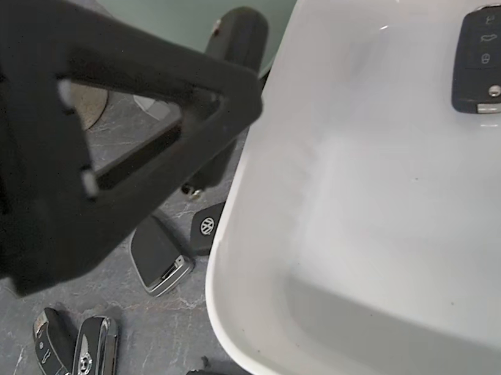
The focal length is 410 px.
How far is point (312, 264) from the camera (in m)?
0.262
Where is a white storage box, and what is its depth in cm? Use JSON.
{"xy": [395, 276], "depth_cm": 23.4}
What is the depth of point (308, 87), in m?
0.280
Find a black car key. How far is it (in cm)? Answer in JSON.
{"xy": [489, 37], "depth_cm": 23.9}
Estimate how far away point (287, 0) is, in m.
0.312
